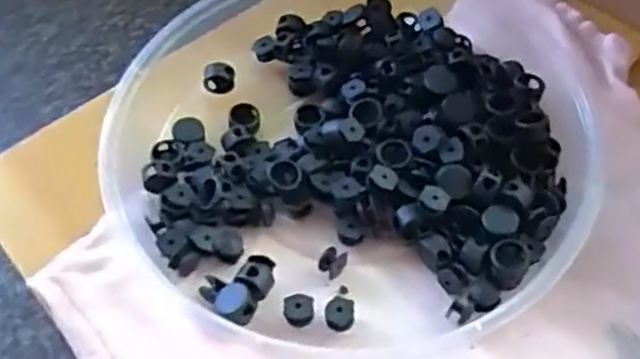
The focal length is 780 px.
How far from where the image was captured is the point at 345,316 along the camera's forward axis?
0.35 meters

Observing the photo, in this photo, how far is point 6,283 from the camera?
959 millimetres

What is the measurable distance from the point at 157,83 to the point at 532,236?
0.794 feet

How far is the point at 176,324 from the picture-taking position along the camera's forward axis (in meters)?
0.35

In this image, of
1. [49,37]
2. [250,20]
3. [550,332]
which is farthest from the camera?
[49,37]

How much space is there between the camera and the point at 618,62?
429 mm

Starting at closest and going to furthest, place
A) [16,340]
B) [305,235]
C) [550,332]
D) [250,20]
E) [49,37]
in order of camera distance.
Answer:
[550,332] < [305,235] < [250,20] < [16,340] < [49,37]

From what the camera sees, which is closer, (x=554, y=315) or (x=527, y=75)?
(x=554, y=315)

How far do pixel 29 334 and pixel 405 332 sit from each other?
2.314ft

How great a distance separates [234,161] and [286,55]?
77 millimetres

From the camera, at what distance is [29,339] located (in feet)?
3.07

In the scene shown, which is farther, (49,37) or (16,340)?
(49,37)

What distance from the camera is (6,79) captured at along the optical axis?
3.870 feet

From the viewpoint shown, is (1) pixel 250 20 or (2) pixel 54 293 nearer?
(2) pixel 54 293

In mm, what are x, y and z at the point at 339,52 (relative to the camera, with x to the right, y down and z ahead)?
(11, -70, 426)

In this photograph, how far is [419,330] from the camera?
13.79 inches

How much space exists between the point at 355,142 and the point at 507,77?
91 mm

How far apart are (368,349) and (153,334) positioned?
95 mm

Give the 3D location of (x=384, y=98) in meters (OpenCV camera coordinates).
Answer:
(0.034, -0.043, 0.408)

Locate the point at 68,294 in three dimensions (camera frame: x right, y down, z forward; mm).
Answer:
(-115, 52, 363)

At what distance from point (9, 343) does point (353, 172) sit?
2.282 ft

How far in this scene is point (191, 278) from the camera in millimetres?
371

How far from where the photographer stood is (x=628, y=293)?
355 mm
